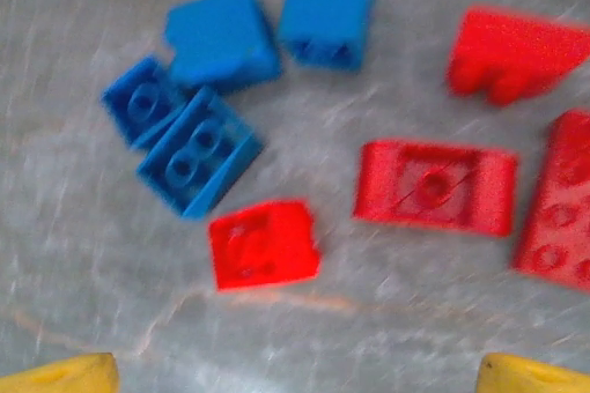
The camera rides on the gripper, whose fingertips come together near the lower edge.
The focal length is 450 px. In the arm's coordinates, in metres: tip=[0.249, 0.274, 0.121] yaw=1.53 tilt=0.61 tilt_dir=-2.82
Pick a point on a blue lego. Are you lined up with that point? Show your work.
Blue lego: pixel (323, 29)
Where the gripper would land if lowered vertically: (355, 312)
Offset right in the picture ~ -0.008 m
Offset up in the picture ~ 0.112 m
Picture right, in the arm's axes = (cos(yaw), sin(yaw)) = (cos(1.53), sin(1.53)) = (0.041, 0.999)
Picture up, in the arm's axes = (-sin(yaw), cos(yaw)) = (-0.999, 0.041)
Move = offset right * picture right + offset up * picture up = -0.008 * (0.041, 0.999) + 0.112 * (-0.999, 0.041) = (-0.112, -0.003) m
New position = tip + move = (0.249, 0.274) + (-0.112, -0.003) = (0.137, 0.271) m
Length of the move = sqrt((-0.112)**2 + (-0.003)**2) = 0.112 m
Lined up (within 0.02 m)? 0.112 >= 0.02, so no
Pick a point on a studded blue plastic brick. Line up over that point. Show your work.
Studded blue plastic brick: pixel (218, 32)
Where the gripper would land if lowered vertically: (355, 312)
Offset right in the picture ~ -0.052 m
Offset up in the picture ~ 0.116 m
Picture right, in the arm's axes = (cos(yaw), sin(yaw)) = (cos(1.53), sin(1.53)) = (0.041, 0.999)
Picture up, in the arm's axes = (-sin(yaw), cos(yaw)) = (-0.999, 0.041)
Move = offset right * picture right + offset up * picture up = -0.052 * (0.041, 0.999) + 0.116 * (-0.999, 0.041) = (-0.118, -0.047) m
New position = tip + move = (0.249, 0.274) + (-0.118, -0.047) = (0.131, 0.227) m
Length of the move = sqrt((-0.118)**2 + (-0.047)**2) = 0.127 m
Lined up before the move (within 0.02 m)? 0.127 >= 0.02, so no
